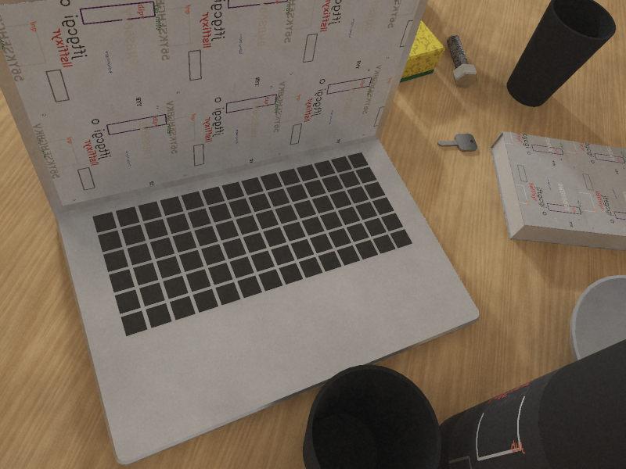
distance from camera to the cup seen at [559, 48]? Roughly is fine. 56 cm
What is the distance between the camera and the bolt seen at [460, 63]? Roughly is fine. 62 cm
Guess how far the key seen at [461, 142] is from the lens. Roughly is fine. 58 cm
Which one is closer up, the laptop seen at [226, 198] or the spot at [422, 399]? the spot at [422, 399]
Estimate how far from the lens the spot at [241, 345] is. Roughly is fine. 41 cm
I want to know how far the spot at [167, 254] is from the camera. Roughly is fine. 43 cm
